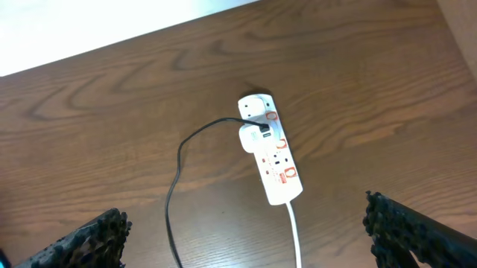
How much more must the gripper move forward for its fingers to be level with the white adapter near <264, 141>? Tell me briefly.
30.2 centimetres forward.
Estimate how far the white adapter near <264, 141> sits to the left or right of the gripper tips. Tell me briefly.
From here, 4.6 centimetres to the right.
